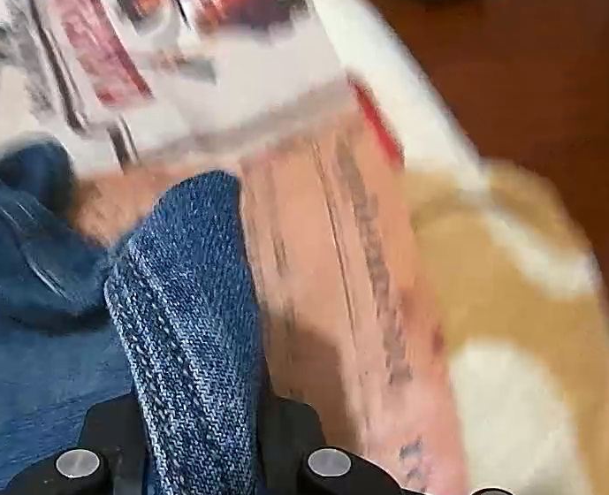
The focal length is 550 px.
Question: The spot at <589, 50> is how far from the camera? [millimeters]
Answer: 1130 millimeters.

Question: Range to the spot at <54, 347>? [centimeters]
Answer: 19.3 centimeters.

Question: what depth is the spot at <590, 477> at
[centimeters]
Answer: 18.2 centimeters.

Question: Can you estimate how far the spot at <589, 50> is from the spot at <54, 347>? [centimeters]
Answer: 133.1 centimeters.

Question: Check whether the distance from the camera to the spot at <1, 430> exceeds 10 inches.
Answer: No.

